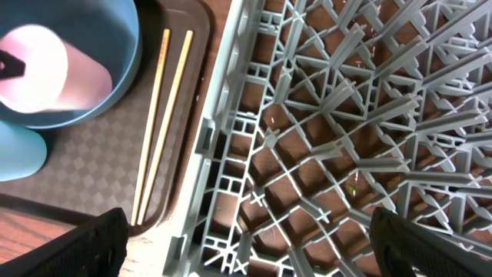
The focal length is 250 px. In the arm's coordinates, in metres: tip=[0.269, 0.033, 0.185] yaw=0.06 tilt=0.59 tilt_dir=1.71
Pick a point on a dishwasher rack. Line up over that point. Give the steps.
Dishwasher rack: at (346, 116)
Where the gripper would land: (252, 196)
Offset right in the picture: about 0.104 m
Offset up in the picture: about 0.088 m
Picture right, in the arm's axes = (cos(yaw), sin(yaw)) = (cos(0.06), sin(0.06)) = (0.998, 0.060)
Picture up, in the arm's axes = (-sin(yaw), cos(yaw)) = (-0.060, 0.998)
Move = offset right * picture right + offset up * picture up = 0.104 * (0.998, 0.060) + 0.088 * (-0.060, 0.998) = (0.099, 0.094) m
New position = tip + move = (0.269, 0.033) + (0.099, 0.094) = (0.368, 0.127) m
Distance to move = sqrt(0.099^2 + 0.094^2) = 0.137 m
Already lined up (within 0.02 m)? 0.137 >= 0.02, so no
